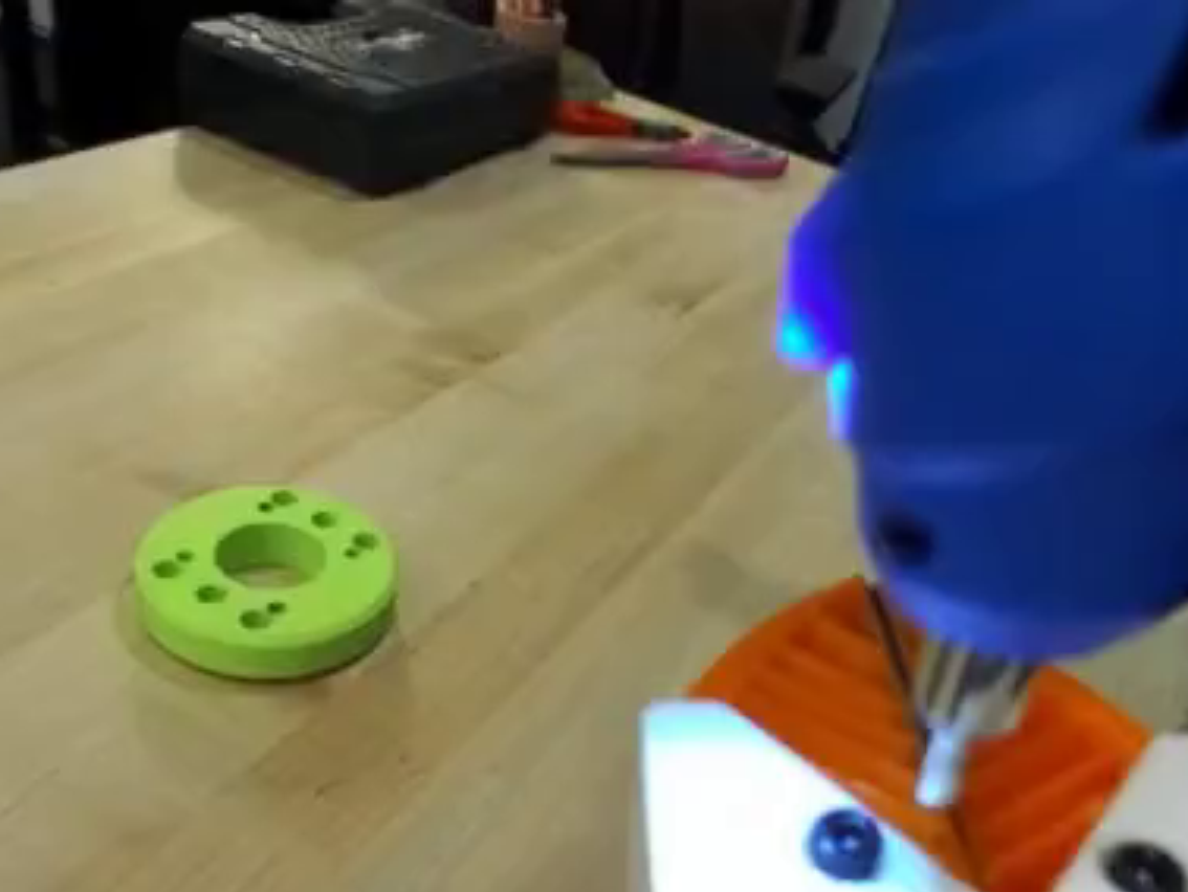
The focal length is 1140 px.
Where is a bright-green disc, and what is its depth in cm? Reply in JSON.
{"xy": [262, 563], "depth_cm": 41.8}
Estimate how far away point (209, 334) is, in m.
0.550
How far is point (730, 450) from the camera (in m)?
0.558
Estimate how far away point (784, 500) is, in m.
0.531
